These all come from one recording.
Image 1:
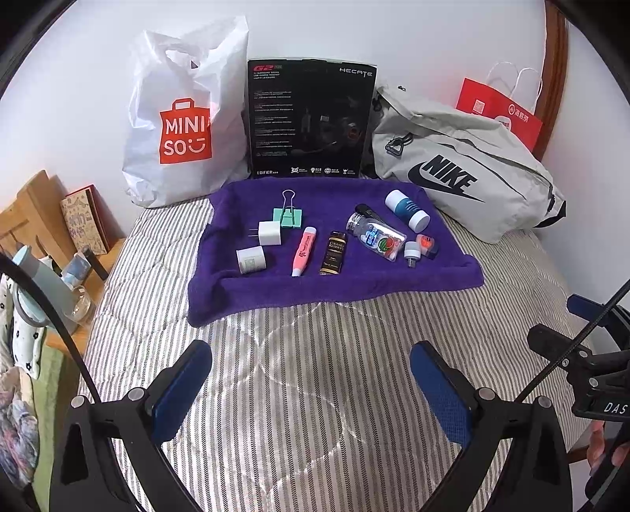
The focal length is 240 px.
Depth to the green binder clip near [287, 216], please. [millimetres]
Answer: 334mm
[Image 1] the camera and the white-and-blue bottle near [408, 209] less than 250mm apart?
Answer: no
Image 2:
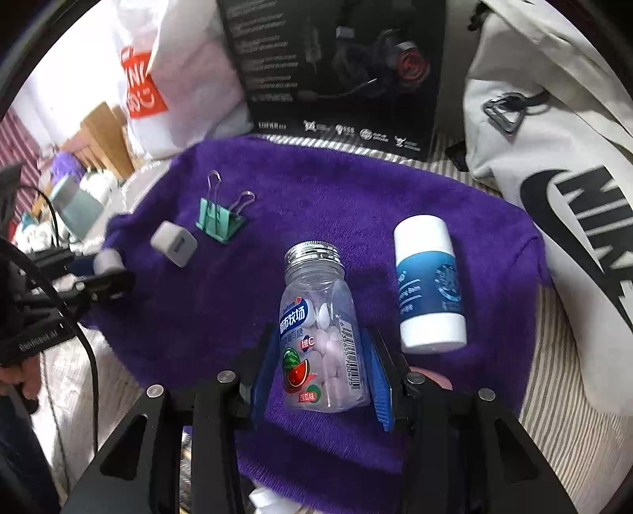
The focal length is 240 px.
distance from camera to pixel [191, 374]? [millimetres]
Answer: 133mm
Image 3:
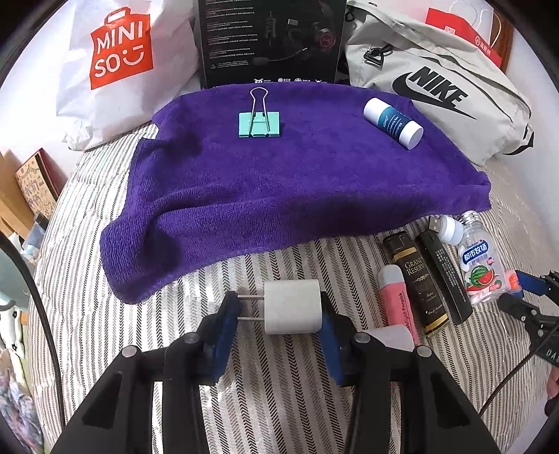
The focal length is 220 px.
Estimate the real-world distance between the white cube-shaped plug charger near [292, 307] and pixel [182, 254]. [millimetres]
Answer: 72mm
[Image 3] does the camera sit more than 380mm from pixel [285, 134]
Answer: no
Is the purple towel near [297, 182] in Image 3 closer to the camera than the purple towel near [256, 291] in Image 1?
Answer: yes
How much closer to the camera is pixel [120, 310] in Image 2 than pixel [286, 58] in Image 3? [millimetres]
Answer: 70mm
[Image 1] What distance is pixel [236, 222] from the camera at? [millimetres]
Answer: 323mm
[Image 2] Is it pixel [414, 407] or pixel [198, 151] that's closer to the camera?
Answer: pixel [414, 407]
